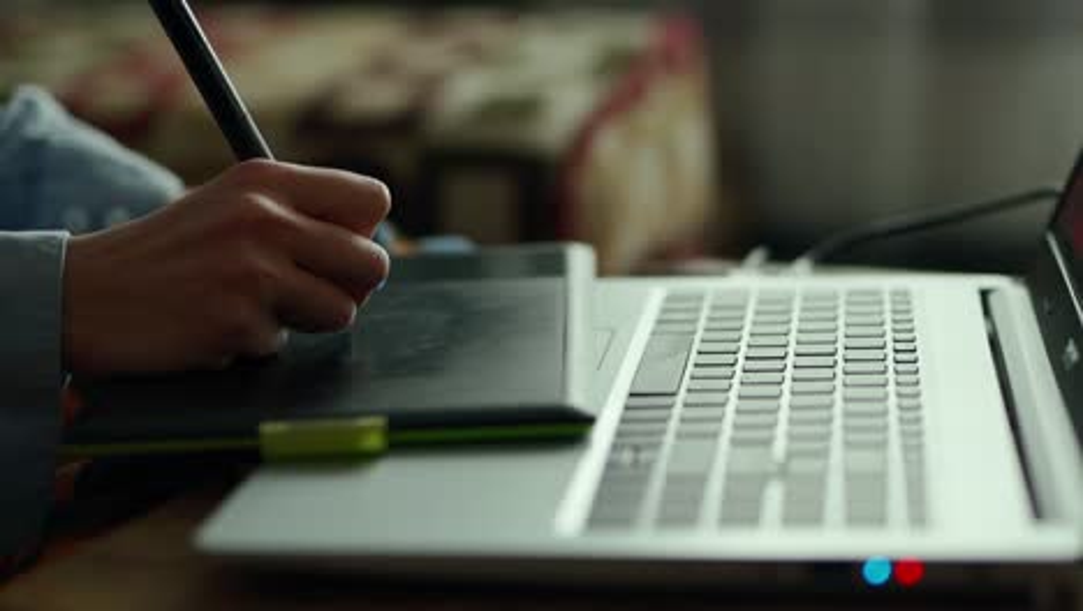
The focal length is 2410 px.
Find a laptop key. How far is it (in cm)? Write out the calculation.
Pixel: (662, 364)
Opposite edges: (642, 394), (683, 334)
Size in pixels = √((683 − 642)² + (394 − 334)²) = 73 px
Physical size ≈ 2.4 cm
Depth = focal length × physical size / size in pixels = 2410 × 2.4 / 73 = 79.2 cm
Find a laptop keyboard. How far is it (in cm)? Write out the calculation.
Pixel: (771, 415)
Opposite edges: (607, 457), (919, 380)
Size in pixels = √((919 − 607)² + (457 − 380)²) = 321 px
Physical size ≈ 9.8 cm
Depth = focal length × physical size / size in pixels = 2410 × 9.8 / 321 = 73.6 cm
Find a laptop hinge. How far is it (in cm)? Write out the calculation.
Pixel: (1010, 401)
Opposite edges: (984, 290), (1040, 519)
Size in pixels = √((1040 − 984)² + (519 − 290)²) = 236 px
Physical size ≈ 7.7 cm
Depth = focal length × physical size / size in pixels = 2410 × 7.7 / 236 = 78.6 cm
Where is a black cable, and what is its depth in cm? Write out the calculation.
Pixel: (919, 223)
Opposite edges: (794, 262), (1058, 190)
Size in pixels = √((1058 − 794)² + (262 − 190)²) = 274 px
Physical size ≈ 12.0 cm
Depth = focal length × physical size / size in pixels = 2410 × 12.0 / 274 = 105.5 cm
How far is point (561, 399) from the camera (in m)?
0.723
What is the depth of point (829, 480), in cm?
68.3
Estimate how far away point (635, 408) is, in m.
0.752
